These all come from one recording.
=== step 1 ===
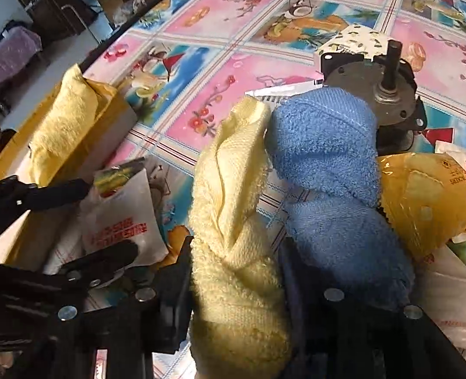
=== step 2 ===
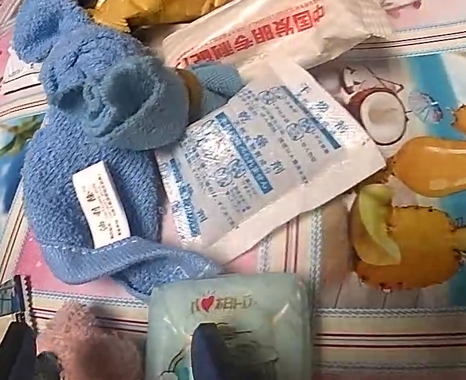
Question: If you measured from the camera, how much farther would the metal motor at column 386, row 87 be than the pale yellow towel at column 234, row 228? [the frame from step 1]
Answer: Approximately 0.021 metres.

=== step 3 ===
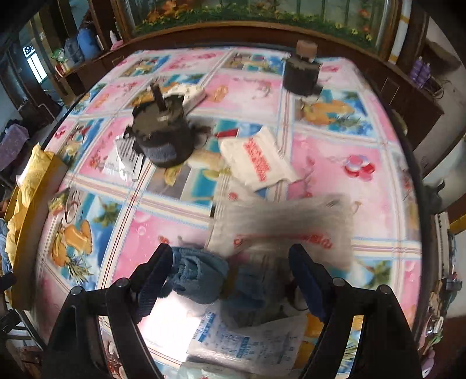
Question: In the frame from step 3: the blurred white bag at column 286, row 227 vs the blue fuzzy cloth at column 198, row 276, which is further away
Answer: The blurred white bag.

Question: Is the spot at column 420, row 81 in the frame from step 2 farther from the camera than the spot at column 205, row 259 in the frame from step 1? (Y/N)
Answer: Y.

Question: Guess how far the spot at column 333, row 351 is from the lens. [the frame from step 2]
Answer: Approximately 0.136 metres.

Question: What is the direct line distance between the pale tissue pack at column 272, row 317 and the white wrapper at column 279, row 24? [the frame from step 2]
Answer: Approximately 0.128 metres.

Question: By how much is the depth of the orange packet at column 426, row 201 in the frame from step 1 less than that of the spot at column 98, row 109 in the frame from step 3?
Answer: 0.178 metres.

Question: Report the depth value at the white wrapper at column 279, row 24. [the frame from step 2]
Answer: Approximately 0.182 metres.

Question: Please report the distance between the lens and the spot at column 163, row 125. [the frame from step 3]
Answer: Approximately 0.147 metres.

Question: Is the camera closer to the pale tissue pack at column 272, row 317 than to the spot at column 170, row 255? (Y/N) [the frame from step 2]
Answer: Y.

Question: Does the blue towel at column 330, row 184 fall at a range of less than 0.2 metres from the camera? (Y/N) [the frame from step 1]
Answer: Y.

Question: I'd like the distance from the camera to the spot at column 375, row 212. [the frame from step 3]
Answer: Approximately 0.147 metres.

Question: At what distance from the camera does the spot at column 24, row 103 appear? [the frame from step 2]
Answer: Approximately 0.272 metres.

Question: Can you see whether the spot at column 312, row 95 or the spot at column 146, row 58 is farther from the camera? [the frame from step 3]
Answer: The spot at column 146, row 58.

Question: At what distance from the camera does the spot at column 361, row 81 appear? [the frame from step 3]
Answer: Approximately 0.245 metres.

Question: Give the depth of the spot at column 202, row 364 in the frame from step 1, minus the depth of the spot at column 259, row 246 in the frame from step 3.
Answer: -0.069 metres.

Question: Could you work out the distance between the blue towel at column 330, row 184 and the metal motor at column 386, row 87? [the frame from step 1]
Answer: Approximately 0.066 metres.

